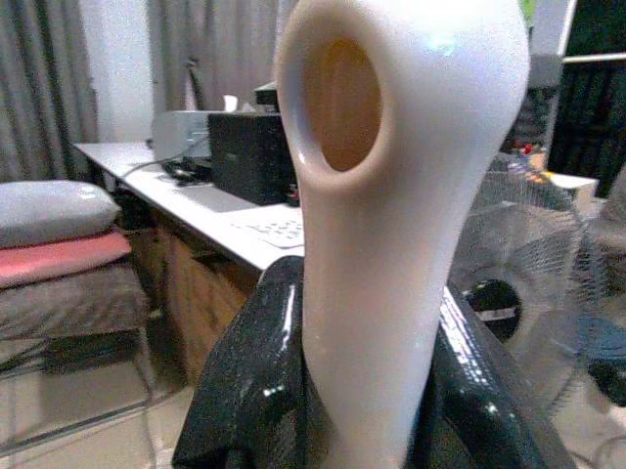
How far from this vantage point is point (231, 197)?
92.0cm

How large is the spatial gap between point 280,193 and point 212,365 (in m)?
0.820

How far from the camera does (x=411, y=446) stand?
0.227ft

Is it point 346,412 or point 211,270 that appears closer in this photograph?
point 346,412

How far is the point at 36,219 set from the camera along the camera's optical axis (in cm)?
100.9

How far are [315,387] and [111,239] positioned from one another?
1.231 meters

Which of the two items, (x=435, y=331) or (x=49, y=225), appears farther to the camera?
(x=49, y=225)

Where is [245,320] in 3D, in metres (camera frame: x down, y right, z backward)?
(0.015, -0.012, -0.069)

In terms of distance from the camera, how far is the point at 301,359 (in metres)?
0.063

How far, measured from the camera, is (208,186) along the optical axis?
1.017 metres

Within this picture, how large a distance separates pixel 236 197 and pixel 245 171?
0.074 m

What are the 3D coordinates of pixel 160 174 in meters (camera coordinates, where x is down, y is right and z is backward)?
(-0.174, -0.443, -1.148)

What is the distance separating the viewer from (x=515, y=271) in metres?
0.585

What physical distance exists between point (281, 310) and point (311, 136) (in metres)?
0.029

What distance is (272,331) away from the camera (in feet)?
0.210

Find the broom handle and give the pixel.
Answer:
[396, 225]

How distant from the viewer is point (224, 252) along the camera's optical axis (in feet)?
2.064

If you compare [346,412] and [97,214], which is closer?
[346,412]
